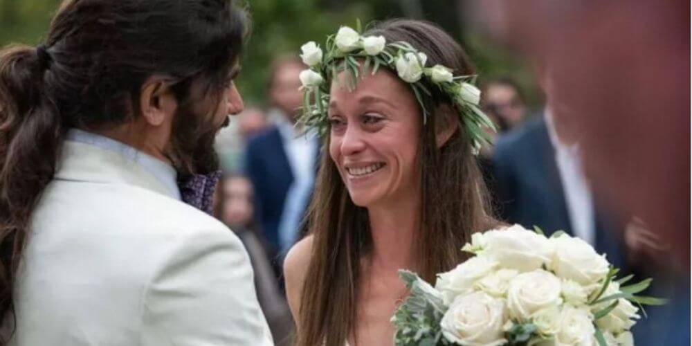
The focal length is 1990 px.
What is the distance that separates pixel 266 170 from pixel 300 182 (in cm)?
46

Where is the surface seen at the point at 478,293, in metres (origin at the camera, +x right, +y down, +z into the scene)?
(0.32, 0.29, 4.80)

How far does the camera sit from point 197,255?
384cm

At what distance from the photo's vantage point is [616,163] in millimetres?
1301

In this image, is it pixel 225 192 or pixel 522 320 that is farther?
pixel 225 192

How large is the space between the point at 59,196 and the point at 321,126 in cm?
297

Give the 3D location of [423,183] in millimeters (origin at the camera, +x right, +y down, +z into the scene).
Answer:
(261, 34, 6687)

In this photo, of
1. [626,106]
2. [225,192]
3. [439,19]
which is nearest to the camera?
[626,106]

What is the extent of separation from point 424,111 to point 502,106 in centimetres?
928

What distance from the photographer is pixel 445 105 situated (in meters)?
6.71

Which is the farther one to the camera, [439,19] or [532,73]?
[439,19]

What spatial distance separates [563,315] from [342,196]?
2360 millimetres

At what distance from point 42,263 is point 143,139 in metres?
0.41

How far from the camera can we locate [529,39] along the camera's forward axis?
1.26 metres

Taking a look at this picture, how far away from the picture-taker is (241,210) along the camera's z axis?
14.7 metres

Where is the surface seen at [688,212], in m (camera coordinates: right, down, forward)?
(0.24, 0.03, 1.37)

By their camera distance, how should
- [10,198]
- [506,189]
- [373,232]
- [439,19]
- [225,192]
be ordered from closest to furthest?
[10,198], [439,19], [373,232], [506,189], [225,192]

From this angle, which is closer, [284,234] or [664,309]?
[664,309]

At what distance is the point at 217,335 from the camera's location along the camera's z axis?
12.5ft

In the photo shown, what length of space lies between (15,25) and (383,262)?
81.3 ft

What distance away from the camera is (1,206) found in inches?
156

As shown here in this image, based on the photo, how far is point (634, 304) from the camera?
662 centimetres

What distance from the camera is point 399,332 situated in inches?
195
